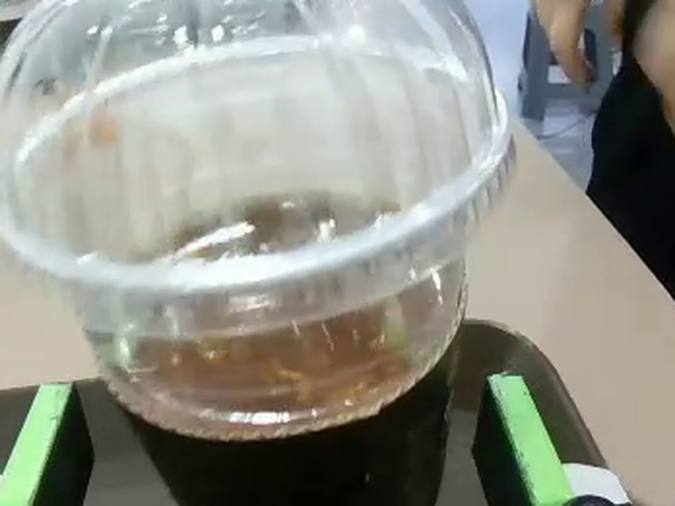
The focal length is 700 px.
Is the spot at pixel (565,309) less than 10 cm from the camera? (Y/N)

N.

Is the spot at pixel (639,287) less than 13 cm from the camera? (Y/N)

N.

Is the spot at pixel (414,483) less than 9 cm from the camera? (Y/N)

N.

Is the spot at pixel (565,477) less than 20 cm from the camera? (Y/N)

Y.

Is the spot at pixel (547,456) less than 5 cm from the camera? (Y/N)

N.

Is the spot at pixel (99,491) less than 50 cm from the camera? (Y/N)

Y.

